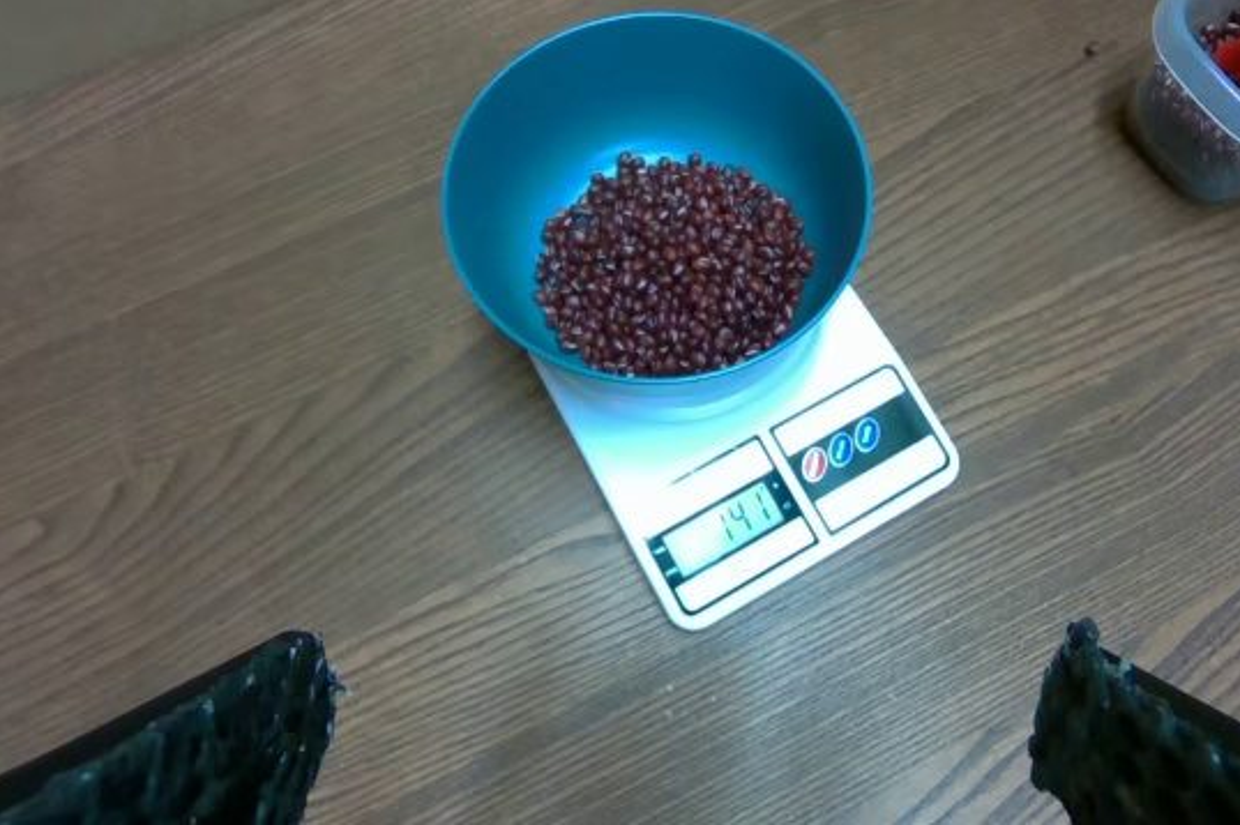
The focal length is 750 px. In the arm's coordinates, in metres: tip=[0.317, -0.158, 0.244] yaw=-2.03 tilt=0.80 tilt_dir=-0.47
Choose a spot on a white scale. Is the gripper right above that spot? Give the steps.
White scale: pixel (752, 468)
Where the gripper would land: (689, 680)
Error right in the picture ≈ 0.028 m
Error up in the picture ≈ 0.091 m
Picture right, in the arm's axes = (cos(yaw), sin(yaw)) = (cos(-2.03), sin(-2.03)) = (-0.443, -0.896)
Picture up, in the arm's axes = (-sin(yaw), cos(yaw)) = (0.896, -0.443)
Move = error right × picture right + error up × picture up = 0.028 × (-0.443, -0.896) + 0.091 × (0.896, -0.443) = (0.069, -0.065) m
Goal = tip + move = (0.317, -0.158) + (0.069, -0.065) = (0.386, -0.223) m
Distance to move = √(0.069² + (-0.065)²) = 0.095 m
Lined up (within 0.02 m)? 0.095 ≥ 0.02, so no
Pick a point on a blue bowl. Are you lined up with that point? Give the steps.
Blue bowl: pixel (655, 86)
Where the gripper would land: (689, 680)
Error right in the picture ≈ -0.018 m
Error up in the picture ≈ 0.257 m
Picture right, in the arm's axes = (cos(yaw), sin(yaw)) = (cos(-2.03), sin(-2.03)) = (-0.443, -0.896)
Picture up, in the arm's axes = (-sin(yaw), cos(yaw)) = (0.896, -0.443)
Move = error right × picture right + error up × picture up = -0.018 × (-0.443, -0.896) + 0.257 × (0.896, -0.443) = (0.238, -0.098) m
Goal = tip + move = (0.317, -0.158) + (0.238, -0.098) = (0.555, -0.256) m
Distance to move = √(0.238² + (-0.098)²) = 0.257 m
Lined up (within 0.02 m)? 0.257 ≥ 0.02, so no
